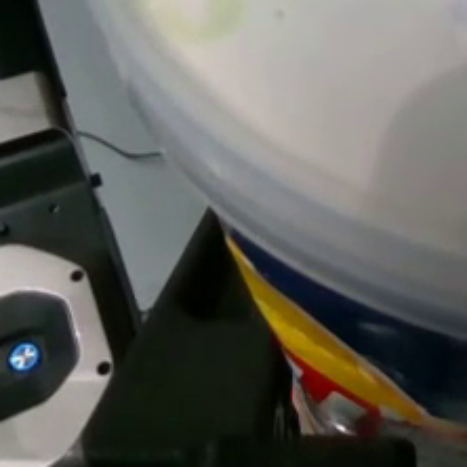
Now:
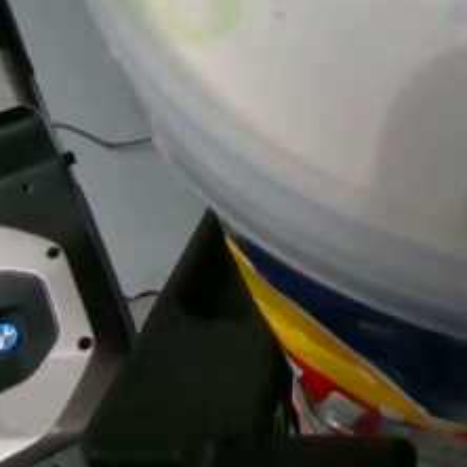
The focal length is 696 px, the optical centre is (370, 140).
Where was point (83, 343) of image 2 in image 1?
[101, 368]
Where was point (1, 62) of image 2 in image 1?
[35, 84]
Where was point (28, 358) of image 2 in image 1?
[47, 380]
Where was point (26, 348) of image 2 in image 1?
[46, 369]
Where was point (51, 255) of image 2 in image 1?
[74, 278]
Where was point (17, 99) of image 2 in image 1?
[49, 122]
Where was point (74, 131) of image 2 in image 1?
[96, 140]
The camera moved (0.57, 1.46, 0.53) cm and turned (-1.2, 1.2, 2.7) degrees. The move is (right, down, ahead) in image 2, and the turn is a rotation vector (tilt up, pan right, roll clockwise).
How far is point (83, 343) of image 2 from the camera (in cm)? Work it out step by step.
Match in image 1: (101, 368)
Lens distortion: small
With the camera's turn undone = (101, 368) rotated by (1.2, -1.2, -2.7) degrees = (97, 366)
Shift in y = 366 - 343 = 23 px
Pixels from centre = 366 - 140 = 226 px
Depth = (focal length * move down - pixels from centre * move ahead) / shift = (696 * 1.46 - 226 * 0.53) / 23 = (1016.16 - 119.78) / 23 = 896.38 / 23 = 39.0 cm
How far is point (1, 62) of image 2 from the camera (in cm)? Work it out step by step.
Match in image 1: (35, 84)
Lens distortion: small
With the camera's turn undone = (35, 84) rotated by (1.2, -1.2, -2.7) degrees = (14, 85)
Shift in y = 85 - 62 = 23 px
Pixels from centre = 85 - 140 = -55 px
Depth = (focal length * move down - pixels from centre * move ahead) / shift = (696 * 1.46 - (-55) * 0.53) / 23 = (1016.16 - (-29.15)) / 23 = 1045.31 / 23 = 45.4 cm
